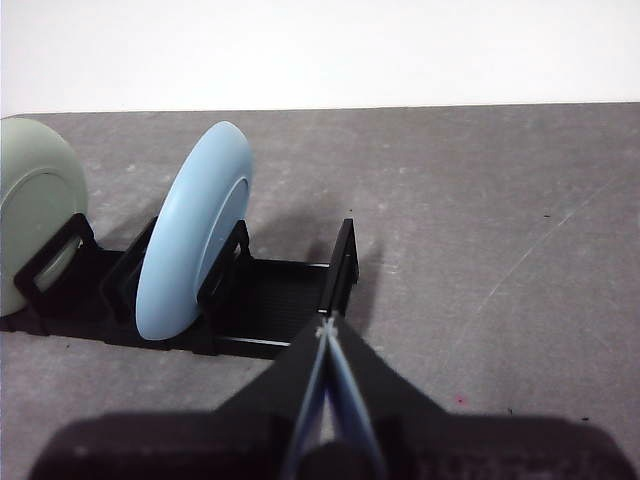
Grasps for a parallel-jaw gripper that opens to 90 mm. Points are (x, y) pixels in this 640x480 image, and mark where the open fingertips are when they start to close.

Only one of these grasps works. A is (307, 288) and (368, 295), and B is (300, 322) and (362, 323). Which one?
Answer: A

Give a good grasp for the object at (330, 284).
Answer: [[323, 278], [357, 281]]

